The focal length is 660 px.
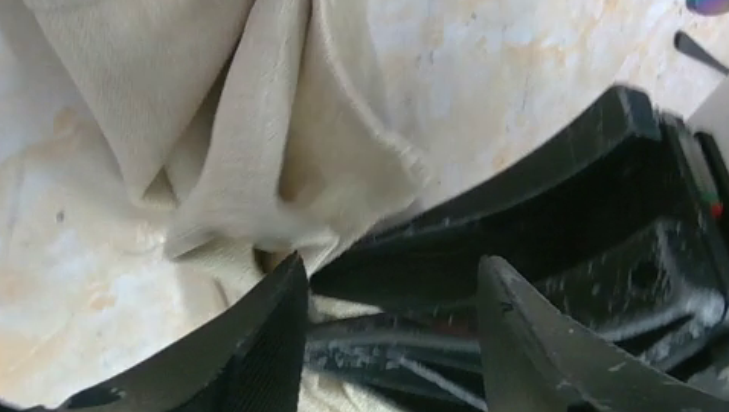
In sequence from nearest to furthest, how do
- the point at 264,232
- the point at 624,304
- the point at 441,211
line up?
the point at 624,304 < the point at 264,232 < the point at 441,211

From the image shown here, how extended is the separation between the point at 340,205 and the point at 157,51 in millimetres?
60

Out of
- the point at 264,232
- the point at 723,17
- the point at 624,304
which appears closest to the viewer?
the point at 624,304

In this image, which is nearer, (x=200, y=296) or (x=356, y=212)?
(x=356, y=212)

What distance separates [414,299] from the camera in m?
0.210

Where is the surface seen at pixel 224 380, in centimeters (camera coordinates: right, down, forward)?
(-1.7, 2.1, 8.2)

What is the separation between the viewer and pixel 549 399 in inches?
3.29

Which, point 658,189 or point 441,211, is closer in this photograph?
point 658,189

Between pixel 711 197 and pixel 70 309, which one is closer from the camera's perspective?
pixel 711 197

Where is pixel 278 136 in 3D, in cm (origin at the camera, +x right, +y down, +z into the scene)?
(-2.1, -1.7, 16.6)

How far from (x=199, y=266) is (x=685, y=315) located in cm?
12.7

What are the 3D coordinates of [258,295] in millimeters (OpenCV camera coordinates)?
(-19, 16, 119)

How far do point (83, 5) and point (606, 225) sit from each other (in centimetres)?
14.3

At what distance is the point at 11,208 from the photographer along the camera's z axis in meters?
0.166

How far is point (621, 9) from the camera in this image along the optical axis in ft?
1.116

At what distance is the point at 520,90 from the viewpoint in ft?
0.982

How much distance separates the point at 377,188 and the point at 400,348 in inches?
1.83

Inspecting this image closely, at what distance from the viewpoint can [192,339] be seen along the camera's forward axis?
0.094 m

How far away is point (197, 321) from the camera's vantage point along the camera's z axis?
0.706 feet

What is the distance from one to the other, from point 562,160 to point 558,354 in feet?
0.333

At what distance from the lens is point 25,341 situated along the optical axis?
0.179m

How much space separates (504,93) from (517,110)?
0.016 m

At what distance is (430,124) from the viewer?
263mm
